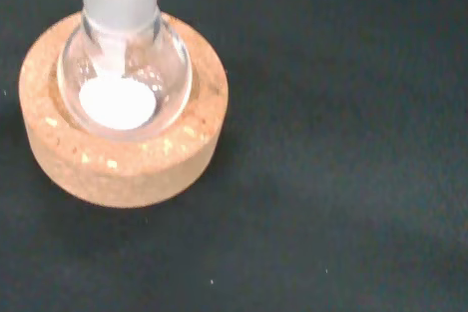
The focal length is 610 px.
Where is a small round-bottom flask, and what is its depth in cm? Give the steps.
Position in the image: (125, 75)
Edge pixels: (64, 48), (188, 54)
Apparent size = √((188 - 64)² + (54 - 48)²) = 124 px
Physical size ≈ 4.5 cm
Depth = focal length · physical size / apparent size = 610 · 4.5 / 124 = 22.1 cm
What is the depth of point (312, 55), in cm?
28.7
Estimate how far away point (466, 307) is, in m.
0.232
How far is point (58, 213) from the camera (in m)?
0.234
